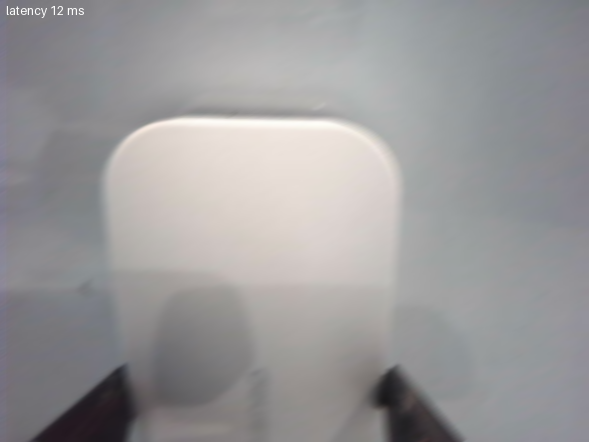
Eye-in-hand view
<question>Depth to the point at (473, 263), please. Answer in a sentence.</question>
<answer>The distance from the camera to the point at (473, 263) is 13.1 centimeters.</answer>
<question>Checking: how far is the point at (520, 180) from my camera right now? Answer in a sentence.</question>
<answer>The range from the camera to the point at (520, 180) is 12.4 centimeters.</answer>
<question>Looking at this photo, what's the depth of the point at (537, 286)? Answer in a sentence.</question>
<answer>The camera is separated from the point at (537, 286) by 13.4 centimeters.</answer>
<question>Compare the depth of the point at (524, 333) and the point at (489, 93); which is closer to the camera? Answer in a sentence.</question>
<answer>Comparing how far the point at (524, 333) and the point at (489, 93) are from the camera, the nearer is the point at (489, 93).</answer>
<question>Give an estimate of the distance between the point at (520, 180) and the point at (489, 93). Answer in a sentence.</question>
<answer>The actual distance between the point at (520, 180) and the point at (489, 93) is close to 2.8 centimeters.</answer>
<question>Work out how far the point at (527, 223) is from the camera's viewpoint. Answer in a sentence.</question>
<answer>The distance between the camera and the point at (527, 223) comes out to 12.8 centimeters.</answer>
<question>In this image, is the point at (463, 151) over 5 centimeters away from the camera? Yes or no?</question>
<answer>Yes</answer>
